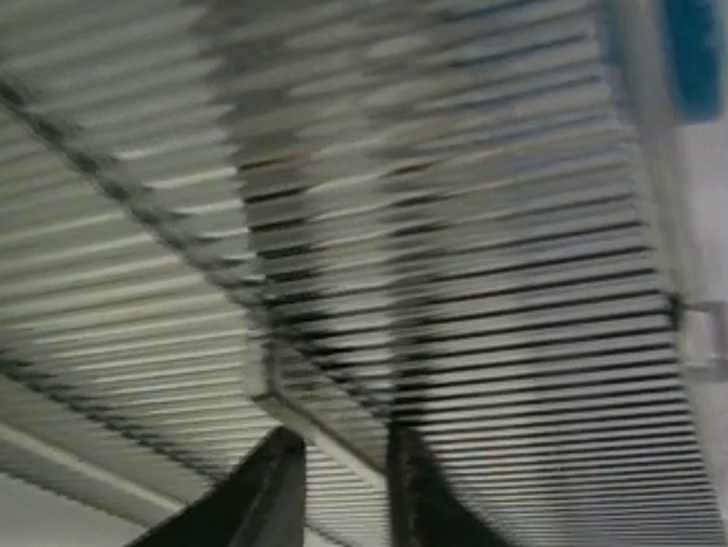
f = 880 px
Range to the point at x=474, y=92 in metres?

0.086

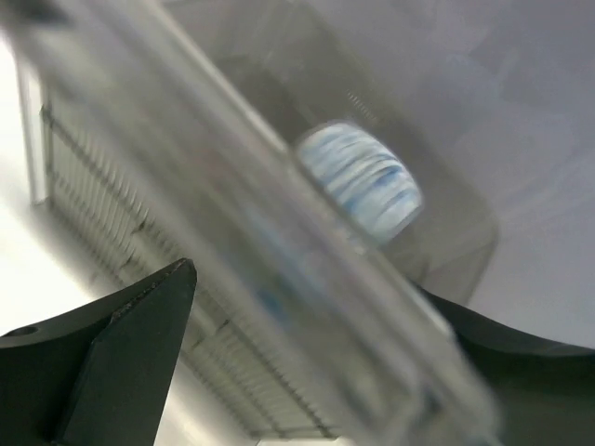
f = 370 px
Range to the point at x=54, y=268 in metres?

0.258

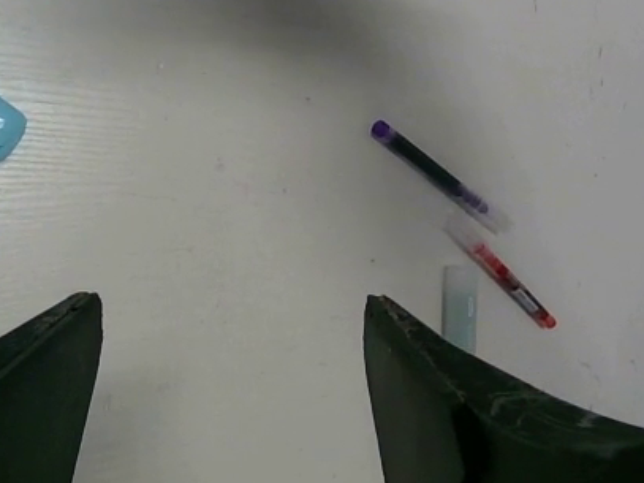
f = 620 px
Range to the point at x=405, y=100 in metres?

0.396

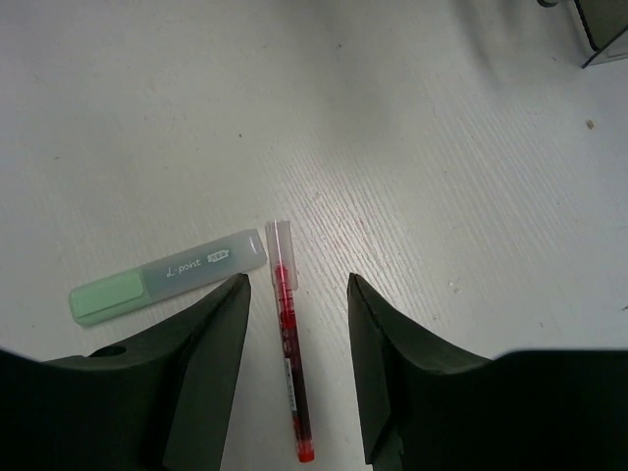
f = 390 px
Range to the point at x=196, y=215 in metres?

0.246

